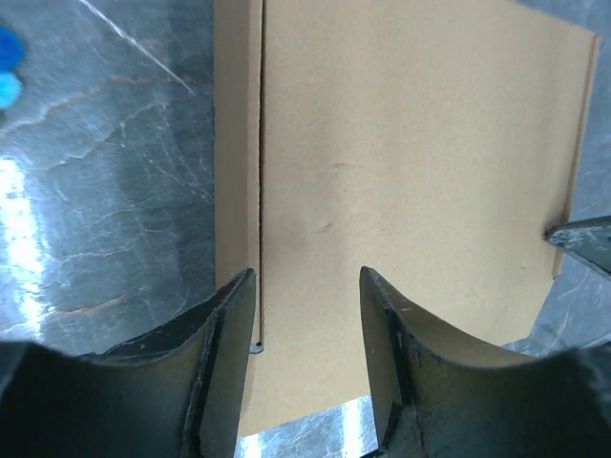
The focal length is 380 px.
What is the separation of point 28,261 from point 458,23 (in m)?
0.247

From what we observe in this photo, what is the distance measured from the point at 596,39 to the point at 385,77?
0.631ft

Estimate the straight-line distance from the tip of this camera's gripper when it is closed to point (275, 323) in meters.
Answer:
0.042

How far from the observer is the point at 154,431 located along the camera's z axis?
0.199 ft

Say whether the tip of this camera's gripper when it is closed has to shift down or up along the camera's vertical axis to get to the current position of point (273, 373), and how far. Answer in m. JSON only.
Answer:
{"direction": "down", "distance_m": 0.052}

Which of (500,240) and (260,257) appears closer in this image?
(260,257)

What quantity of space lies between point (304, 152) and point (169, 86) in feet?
0.272

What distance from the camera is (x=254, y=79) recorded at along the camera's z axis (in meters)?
0.151

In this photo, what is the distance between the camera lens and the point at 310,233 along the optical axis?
17.8 cm

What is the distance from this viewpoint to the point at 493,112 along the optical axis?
22.2 cm

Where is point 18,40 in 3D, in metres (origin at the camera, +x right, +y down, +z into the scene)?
(-0.120, -0.078, 0.152)

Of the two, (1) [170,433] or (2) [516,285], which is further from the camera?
(2) [516,285]

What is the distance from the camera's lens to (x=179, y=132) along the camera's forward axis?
0.197 meters

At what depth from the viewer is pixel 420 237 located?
0.701 ft

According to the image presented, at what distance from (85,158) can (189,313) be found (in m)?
0.124

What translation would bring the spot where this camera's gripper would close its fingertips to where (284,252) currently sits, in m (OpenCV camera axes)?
(-0.010, -0.008, 0.024)

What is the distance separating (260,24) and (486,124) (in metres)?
0.146

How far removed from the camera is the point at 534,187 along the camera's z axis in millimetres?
258

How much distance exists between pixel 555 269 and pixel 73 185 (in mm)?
336

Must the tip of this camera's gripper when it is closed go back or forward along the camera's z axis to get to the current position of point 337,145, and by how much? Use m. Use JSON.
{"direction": "forward", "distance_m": 0.026}

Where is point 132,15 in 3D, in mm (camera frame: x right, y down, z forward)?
(-85, -102, 177)

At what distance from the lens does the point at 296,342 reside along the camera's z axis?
0.611 ft

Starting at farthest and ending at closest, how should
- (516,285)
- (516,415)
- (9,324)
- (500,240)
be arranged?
(516,285) → (500,240) → (9,324) → (516,415)

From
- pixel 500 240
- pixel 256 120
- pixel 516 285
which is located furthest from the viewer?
pixel 516 285

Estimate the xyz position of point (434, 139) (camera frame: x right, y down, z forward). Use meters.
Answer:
(0.068, -0.049, 0.204)

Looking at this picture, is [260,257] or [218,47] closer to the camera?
[260,257]

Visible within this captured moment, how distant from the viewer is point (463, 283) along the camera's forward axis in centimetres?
24.3
